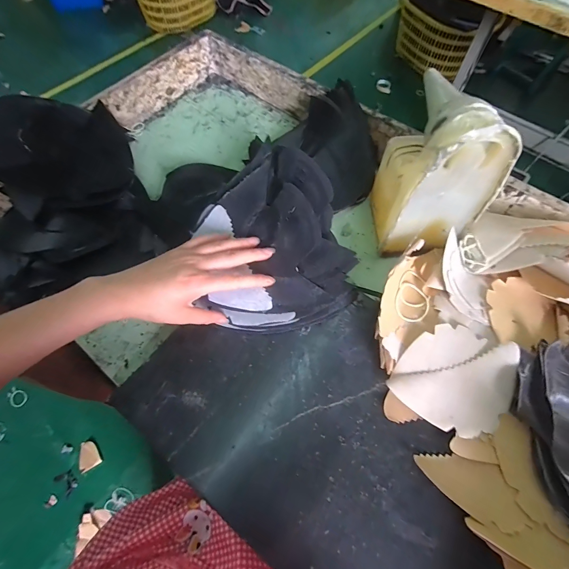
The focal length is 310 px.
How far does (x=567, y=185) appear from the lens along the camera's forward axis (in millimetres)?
1356

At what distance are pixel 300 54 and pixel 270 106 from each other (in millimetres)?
2009

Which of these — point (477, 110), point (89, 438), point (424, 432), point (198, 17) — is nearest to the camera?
point (477, 110)

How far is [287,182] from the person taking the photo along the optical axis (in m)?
0.375

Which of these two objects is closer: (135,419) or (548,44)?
(135,419)

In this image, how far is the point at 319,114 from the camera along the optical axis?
48.8cm

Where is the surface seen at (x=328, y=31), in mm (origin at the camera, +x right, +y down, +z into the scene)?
(311, -1773, 2170)

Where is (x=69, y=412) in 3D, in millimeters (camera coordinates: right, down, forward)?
(-757, 453, 1091)

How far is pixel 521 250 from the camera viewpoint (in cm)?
39.3

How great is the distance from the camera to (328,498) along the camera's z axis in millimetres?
318

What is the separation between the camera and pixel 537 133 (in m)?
1.319

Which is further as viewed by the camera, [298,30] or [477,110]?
[298,30]

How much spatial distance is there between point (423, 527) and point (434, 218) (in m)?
0.355

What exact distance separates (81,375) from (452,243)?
0.517 m

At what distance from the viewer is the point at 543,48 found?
1886 mm

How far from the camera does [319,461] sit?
331mm

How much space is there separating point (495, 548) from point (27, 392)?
135.7 cm

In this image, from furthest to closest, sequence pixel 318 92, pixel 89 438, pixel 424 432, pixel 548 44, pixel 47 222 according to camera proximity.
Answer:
pixel 548 44 → pixel 89 438 → pixel 318 92 → pixel 47 222 → pixel 424 432

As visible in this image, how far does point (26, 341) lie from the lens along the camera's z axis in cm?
27.5

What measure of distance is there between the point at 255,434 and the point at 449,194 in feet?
1.204

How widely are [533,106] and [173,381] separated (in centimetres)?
287.3

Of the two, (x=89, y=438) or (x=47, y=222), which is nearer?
(x=47, y=222)

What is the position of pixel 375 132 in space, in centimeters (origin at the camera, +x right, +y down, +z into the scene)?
(14.6, -24.4, 49.6)
